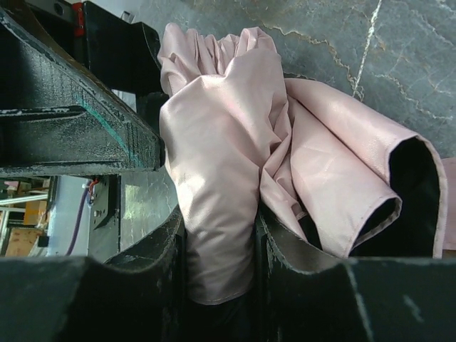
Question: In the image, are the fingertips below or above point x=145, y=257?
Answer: above

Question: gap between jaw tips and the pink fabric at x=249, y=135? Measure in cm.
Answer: 5.2cm

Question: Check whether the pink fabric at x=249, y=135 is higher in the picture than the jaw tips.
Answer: yes

